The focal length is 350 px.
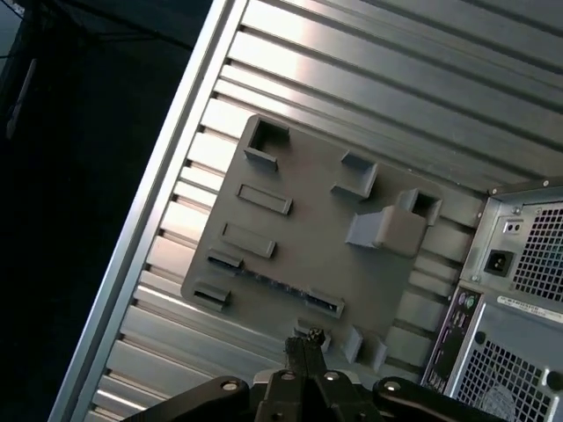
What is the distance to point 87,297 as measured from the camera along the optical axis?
1.173 metres

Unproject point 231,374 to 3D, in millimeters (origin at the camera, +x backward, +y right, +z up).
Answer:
(-365, -51, -167)

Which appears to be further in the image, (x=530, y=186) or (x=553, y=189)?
(x=530, y=186)

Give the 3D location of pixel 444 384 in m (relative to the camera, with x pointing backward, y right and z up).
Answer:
(-0.314, 0.150, -0.154)

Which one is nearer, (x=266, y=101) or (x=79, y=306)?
(x=266, y=101)

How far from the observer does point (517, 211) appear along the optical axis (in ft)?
1.075

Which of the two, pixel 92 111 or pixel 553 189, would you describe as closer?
pixel 553 189

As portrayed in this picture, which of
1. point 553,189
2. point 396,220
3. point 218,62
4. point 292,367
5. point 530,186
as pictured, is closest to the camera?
point 292,367

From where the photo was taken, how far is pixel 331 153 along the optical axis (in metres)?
0.365

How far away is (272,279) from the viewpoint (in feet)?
1.190

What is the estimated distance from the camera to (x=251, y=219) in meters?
0.364

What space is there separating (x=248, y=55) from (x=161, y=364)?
34.5cm

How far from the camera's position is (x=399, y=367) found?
0.366 meters

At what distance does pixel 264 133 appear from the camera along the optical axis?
36.6 cm

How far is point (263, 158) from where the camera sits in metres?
0.335

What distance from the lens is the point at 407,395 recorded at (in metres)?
0.107

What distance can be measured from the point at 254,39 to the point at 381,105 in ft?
0.510

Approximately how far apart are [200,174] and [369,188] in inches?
6.96

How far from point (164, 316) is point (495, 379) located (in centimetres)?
30.7

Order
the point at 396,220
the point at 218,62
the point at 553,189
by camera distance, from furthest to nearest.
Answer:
the point at 218,62 > the point at 553,189 > the point at 396,220

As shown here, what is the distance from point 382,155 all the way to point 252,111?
0.485 ft

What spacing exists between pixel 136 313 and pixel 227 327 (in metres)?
0.098

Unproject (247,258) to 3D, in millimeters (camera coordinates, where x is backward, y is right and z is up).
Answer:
(-363, -34, -45)
